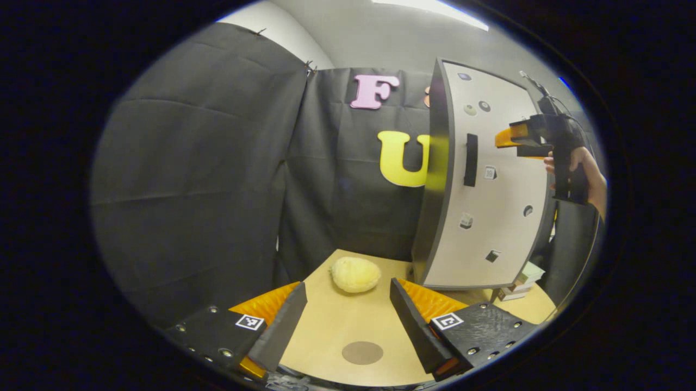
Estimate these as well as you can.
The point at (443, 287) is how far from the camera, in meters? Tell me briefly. From the viewpoint of this photo, the point at (443, 287) is 0.423 meters away.
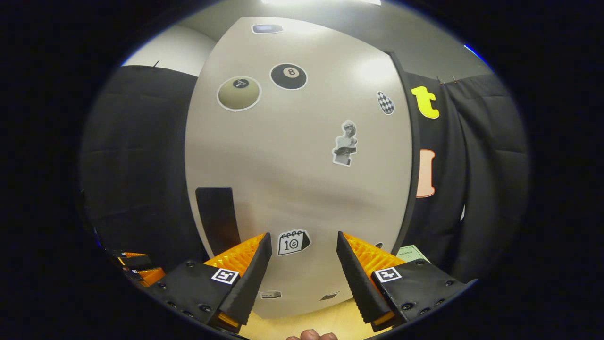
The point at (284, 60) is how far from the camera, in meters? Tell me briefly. From the viewpoint of this photo, the point at (284, 60) is 0.138 meters away.
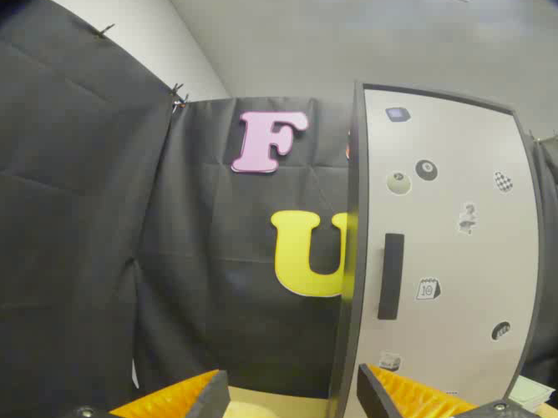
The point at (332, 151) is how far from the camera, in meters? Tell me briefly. From the viewpoint of this photo, the point at (332, 151) is 1.010 meters away.
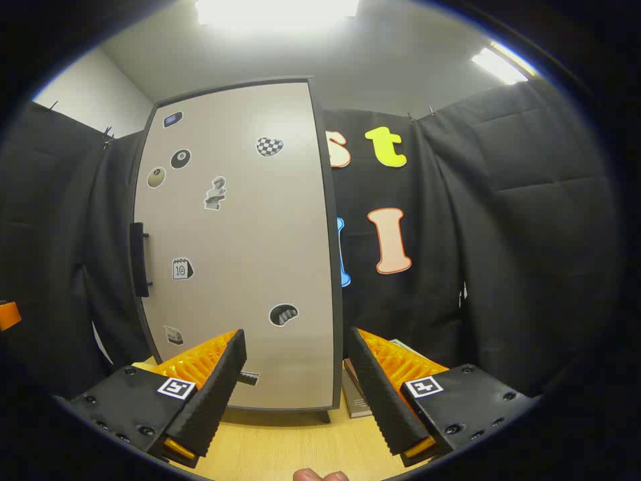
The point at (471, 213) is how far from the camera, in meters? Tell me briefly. From the viewpoint of this photo, the point at (471, 213) is 0.694 meters away.
